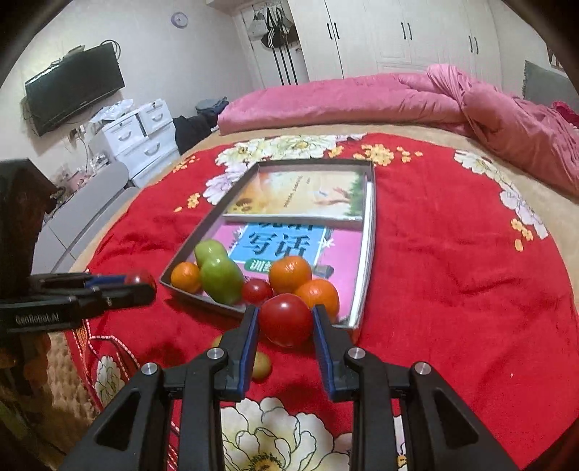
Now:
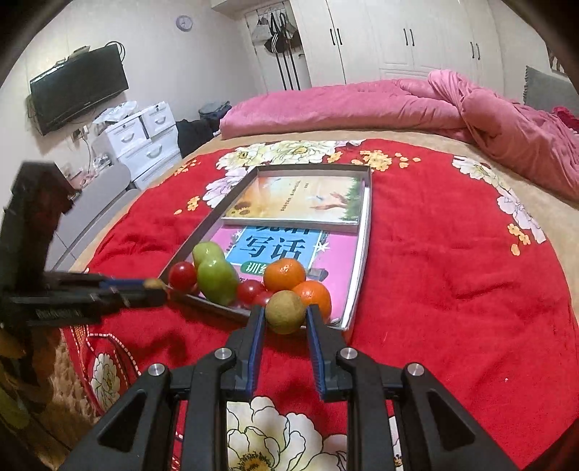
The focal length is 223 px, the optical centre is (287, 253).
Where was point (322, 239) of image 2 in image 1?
[327, 235]
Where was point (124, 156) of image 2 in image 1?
[122, 154]
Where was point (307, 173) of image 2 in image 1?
[309, 168]
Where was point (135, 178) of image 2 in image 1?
[133, 176]
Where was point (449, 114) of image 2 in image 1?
[450, 108]
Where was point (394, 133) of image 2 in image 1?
[394, 127]
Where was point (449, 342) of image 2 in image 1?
[456, 339]
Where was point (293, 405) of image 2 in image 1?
[302, 406]
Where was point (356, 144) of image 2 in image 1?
[357, 138]
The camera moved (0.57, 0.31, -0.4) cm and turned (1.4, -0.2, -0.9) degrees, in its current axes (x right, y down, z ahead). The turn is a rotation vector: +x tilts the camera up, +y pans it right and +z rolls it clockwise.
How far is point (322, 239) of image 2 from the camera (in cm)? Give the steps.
Match in image 1: (327, 235)
Lens distortion: small
Without the rotation = (327, 235) rotated by (-1.4, 0.2, 0.9) degrees = (328, 241)
Parallax in x = 328 - 322 = 6 px, too small to triangulate
Depth: about 27.3 cm
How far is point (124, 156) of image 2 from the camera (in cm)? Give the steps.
Match in image 1: (122, 154)
Lens distortion: too large to triangulate
Depth: about 101.9 cm
